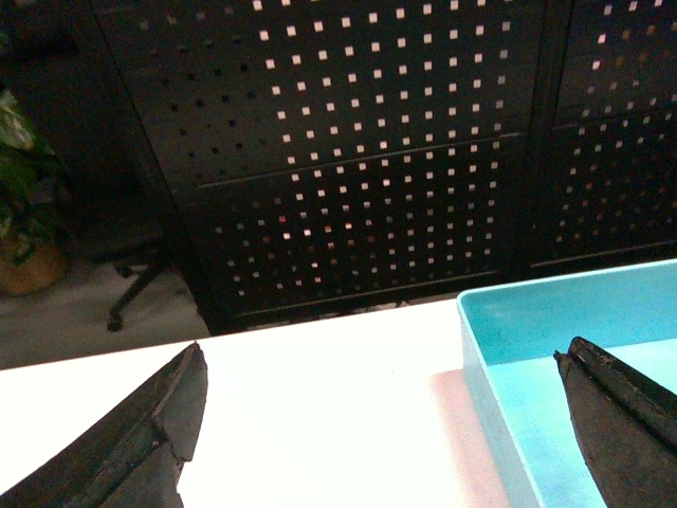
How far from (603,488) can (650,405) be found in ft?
0.07

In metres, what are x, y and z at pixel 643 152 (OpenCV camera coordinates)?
(0.513, -0.192, 0.744)

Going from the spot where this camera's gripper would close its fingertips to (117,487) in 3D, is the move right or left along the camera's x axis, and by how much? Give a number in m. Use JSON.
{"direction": "left", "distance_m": 0.045}

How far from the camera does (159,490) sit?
0.257 feet

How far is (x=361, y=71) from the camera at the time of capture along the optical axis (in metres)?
0.61

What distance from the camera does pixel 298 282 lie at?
0.82 meters

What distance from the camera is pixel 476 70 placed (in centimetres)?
62.4

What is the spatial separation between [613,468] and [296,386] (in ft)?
1.26

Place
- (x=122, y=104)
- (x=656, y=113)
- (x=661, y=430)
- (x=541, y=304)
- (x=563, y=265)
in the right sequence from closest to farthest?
1. (x=661, y=430)
2. (x=541, y=304)
3. (x=122, y=104)
4. (x=656, y=113)
5. (x=563, y=265)

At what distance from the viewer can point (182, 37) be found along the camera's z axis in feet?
1.82

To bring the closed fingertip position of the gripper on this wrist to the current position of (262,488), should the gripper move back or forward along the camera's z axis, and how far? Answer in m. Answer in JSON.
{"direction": "forward", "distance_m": 0.265}

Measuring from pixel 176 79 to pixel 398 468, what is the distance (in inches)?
21.85

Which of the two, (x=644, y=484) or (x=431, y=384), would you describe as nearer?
(x=644, y=484)

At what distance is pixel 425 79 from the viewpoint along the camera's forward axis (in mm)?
624

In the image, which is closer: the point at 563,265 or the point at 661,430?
the point at 661,430

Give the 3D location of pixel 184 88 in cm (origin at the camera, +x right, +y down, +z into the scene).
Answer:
(-22.9, -24.2, 59.2)

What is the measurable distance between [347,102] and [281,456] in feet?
1.58

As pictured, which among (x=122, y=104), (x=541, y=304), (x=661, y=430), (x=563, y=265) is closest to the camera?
(x=661, y=430)

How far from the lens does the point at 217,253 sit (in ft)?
2.49

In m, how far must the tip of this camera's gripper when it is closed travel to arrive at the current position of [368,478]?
0.31

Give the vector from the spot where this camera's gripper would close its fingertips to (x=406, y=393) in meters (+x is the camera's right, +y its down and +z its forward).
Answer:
(0.047, 0.105, 0.318)

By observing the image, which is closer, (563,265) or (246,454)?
(246,454)

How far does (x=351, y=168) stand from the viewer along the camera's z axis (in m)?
0.69

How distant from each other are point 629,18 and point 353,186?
0.46 m

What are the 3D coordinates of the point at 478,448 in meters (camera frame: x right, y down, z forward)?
(0.111, 0.160, 0.367)

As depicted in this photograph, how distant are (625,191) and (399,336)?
59.0 cm

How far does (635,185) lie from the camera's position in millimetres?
783
